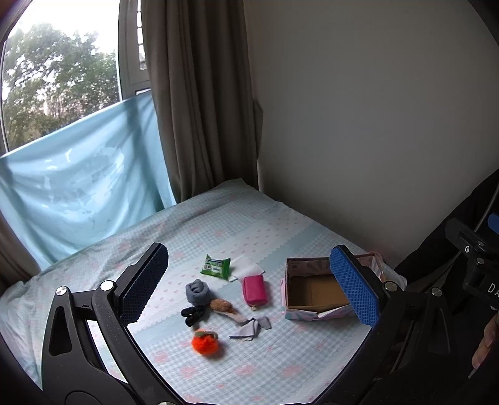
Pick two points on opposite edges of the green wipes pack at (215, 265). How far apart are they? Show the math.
Actual span ≈ 10.2 cm
Opposite edges: (204, 263), (230, 270)
Span in pixels = sqrt((230 - 204)^2 + (270 - 263)^2) = 27 px
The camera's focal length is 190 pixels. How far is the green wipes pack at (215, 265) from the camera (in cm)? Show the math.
Distance from the camera = focal length * actual span / span in pixels = 190 * 10.2 / 27 = 71.8 cm
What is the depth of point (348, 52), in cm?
47.9
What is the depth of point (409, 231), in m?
0.543
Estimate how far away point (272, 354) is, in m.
0.422
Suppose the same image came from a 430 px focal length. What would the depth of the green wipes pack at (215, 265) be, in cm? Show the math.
Distance from the camera = focal length * actual span / span in pixels = 430 * 10.2 / 27 = 162.4 cm
